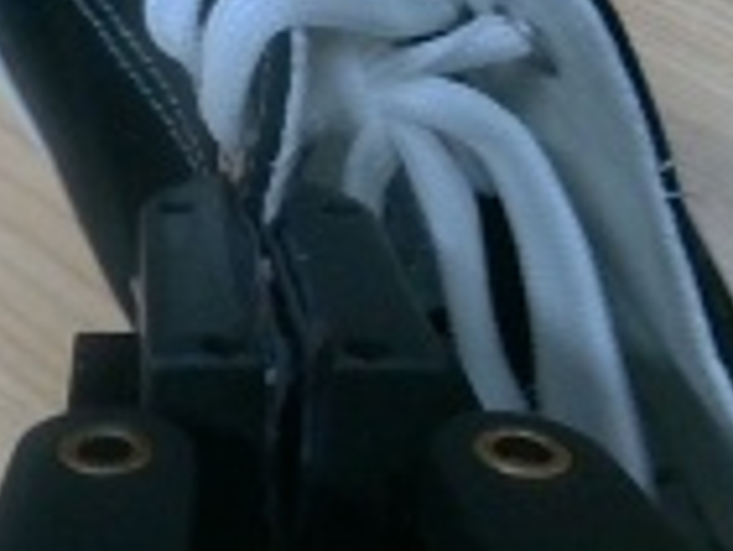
Pixel x=532, y=210 sits 12 cm from the camera.
The z-distance from the camera to pixel x=486, y=132 is 12 cm.
As far as I can tell, pixel x=226, y=371 is 8 cm from the camera.
From where the picture was taken, pixel x=506, y=335 is about 12 cm away.
Looking through the camera, pixel x=538, y=522 is about 7 cm away.
Pixel x=215, y=522 has a depth from the camera of 8 cm.
